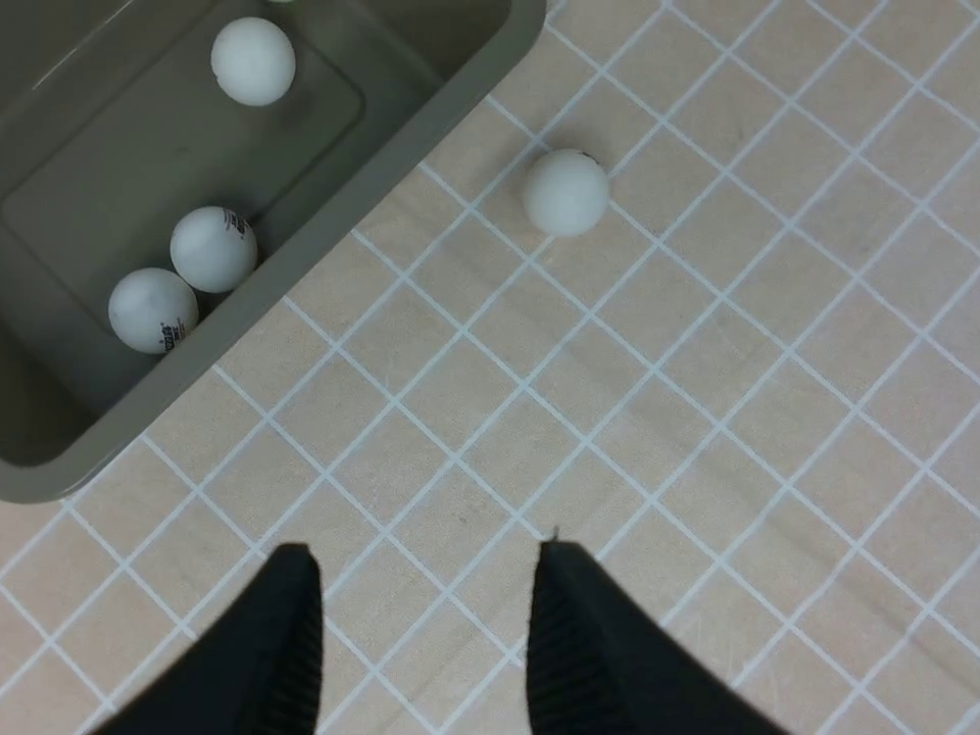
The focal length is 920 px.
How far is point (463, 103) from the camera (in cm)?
37.2
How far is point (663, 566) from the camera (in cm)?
42.3
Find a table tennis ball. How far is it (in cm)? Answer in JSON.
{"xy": [152, 299], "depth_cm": 42.8}
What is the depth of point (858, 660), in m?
0.411
